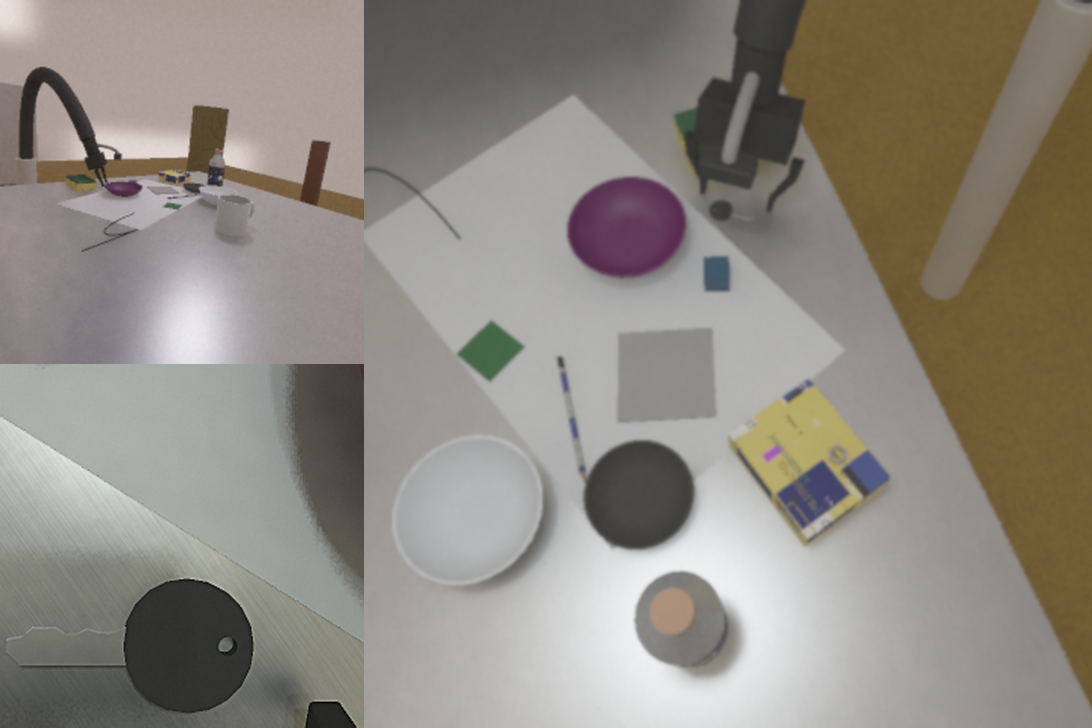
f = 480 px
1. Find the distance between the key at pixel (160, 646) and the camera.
10.4 cm
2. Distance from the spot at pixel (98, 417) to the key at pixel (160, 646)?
5.0 cm
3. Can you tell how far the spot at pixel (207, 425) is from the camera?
10.5 cm
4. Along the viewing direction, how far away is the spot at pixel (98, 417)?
10.1 cm
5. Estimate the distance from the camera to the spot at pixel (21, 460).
9.9 cm
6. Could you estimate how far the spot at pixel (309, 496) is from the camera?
11.0 cm
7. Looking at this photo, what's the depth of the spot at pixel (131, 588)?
10.5 cm
